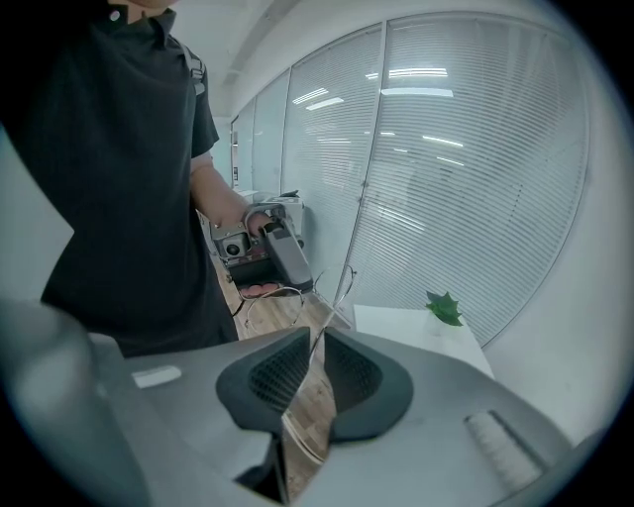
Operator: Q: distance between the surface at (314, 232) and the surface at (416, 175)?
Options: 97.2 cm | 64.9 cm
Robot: 97.2 cm
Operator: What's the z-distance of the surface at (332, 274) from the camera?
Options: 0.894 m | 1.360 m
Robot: 1.360 m
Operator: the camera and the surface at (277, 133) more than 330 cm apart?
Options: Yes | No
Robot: No
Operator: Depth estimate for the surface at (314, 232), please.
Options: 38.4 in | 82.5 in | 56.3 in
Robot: 56.3 in
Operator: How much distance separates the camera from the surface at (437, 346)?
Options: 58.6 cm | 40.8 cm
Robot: 40.8 cm
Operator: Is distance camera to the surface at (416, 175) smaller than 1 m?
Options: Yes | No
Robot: Yes
